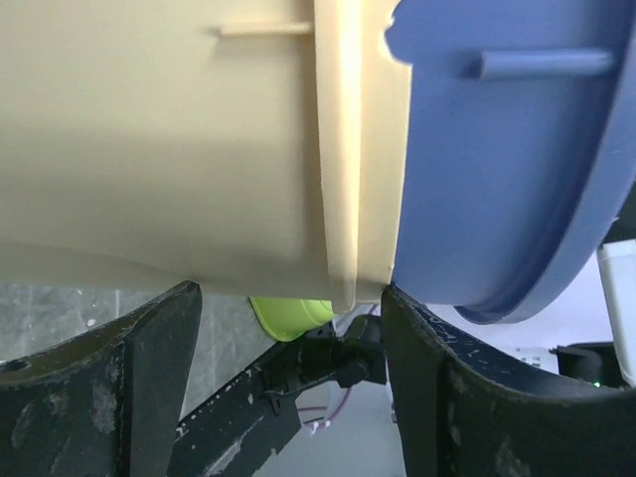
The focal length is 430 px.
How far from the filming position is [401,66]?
0.086m

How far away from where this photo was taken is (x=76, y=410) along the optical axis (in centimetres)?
6.7

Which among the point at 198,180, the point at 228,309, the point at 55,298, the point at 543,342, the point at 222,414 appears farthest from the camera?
the point at 543,342

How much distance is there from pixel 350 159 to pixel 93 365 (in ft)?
0.219

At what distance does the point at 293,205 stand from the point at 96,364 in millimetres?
59

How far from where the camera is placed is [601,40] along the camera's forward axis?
8.1 centimetres

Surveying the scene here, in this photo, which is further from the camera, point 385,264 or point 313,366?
point 313,366

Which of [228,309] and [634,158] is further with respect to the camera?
[228,309]

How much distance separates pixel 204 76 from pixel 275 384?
53.0 cm

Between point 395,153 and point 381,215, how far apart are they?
1.8 cm

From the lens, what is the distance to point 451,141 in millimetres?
98

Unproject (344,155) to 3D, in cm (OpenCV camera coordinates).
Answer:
(0.6, -1.9, 9.7)

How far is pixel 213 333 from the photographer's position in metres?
0.504

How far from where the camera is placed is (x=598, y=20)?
8.0 cm

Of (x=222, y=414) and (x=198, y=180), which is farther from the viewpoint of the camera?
(x=222, y=414)

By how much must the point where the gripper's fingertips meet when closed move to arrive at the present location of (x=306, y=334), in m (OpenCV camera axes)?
(-0.007, 0.120, 0.469)

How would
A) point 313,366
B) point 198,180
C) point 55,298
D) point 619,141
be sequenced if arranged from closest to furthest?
point 619,141 → point 198,180 → point 55,298 → point 313,366

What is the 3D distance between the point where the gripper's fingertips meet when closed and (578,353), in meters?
0.478

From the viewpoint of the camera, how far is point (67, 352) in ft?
0.272

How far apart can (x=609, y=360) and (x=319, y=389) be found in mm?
386

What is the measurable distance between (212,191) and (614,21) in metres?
0.093

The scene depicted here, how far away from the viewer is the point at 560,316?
742 mm

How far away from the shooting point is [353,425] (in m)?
0.733

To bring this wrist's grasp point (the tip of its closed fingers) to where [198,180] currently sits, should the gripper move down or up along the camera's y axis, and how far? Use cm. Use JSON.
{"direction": "up", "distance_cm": 3.4}

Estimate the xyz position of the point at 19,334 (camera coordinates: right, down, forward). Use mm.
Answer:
(-235, 75, 328)

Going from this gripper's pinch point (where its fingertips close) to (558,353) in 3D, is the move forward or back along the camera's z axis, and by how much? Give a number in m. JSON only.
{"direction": "forward", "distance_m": 0.356}

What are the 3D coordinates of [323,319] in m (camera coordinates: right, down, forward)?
(0.007, 0.108, 0.571)
